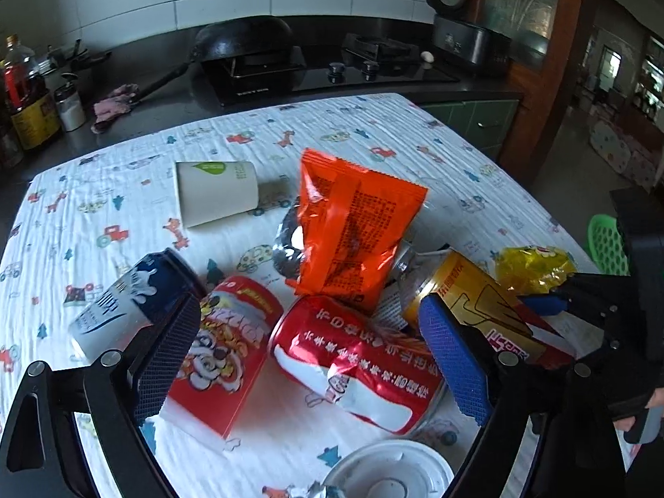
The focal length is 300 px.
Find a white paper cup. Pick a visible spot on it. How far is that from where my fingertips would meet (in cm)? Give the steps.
Where the fingertips would meet: pixel (309, 292), depth ≈ 13.1 cm
White paper cup: pixel (214, 191), depth ≈ 27.8 cm
Forward = object depth − fingertip depth = 27.8 − 13.1 = 14.7 cm
Right of the fingertips ≈ -9.2 cm
Down from the fingertips ≈ -5.7 cm
Distance = √(forward² + right² + down²) = √(14.7² + (-9.2)² + (-5.7)²) = 18.3 cm
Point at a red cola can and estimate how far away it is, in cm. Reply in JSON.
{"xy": [386, 379], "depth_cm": 14.5}
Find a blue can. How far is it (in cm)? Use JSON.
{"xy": [144, 296], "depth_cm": 17.7}
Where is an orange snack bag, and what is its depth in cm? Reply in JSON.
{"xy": [356, 213], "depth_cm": 18.0}
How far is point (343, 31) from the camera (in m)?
0.99
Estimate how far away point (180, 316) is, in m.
0.10
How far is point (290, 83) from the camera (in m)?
0.66
